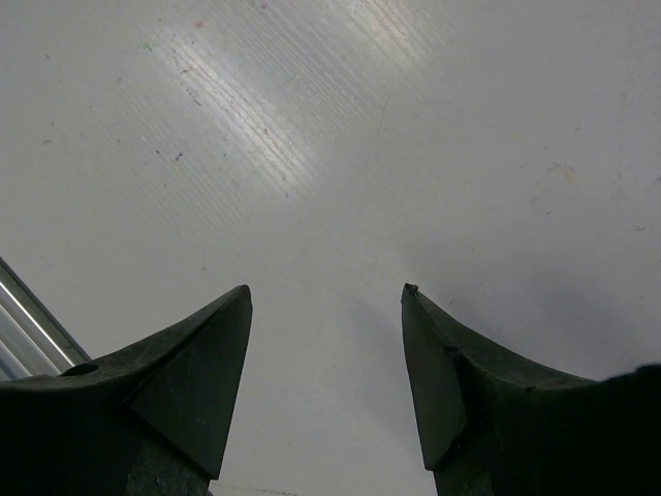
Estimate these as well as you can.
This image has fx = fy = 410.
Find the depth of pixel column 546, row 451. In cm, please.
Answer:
5.0 cm.
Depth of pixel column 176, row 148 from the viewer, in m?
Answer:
0.258 m.
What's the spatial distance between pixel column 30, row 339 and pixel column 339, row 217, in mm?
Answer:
286 mm.
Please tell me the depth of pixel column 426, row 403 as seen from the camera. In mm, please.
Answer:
105 mm.
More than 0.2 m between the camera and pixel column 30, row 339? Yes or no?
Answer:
Yes.
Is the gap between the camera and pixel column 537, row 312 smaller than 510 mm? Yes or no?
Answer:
Yes.
